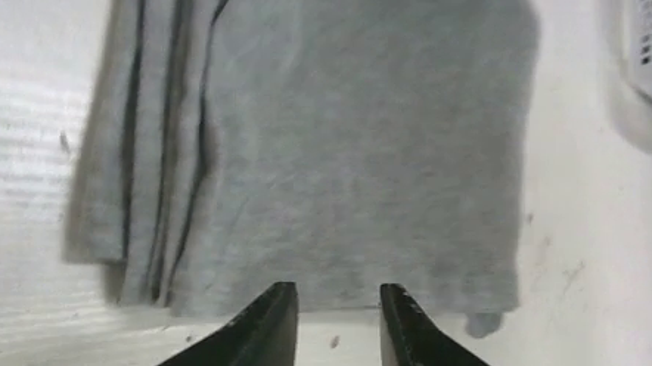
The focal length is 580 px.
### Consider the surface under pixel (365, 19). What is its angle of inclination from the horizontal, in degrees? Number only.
7

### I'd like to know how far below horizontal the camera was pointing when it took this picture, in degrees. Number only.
44

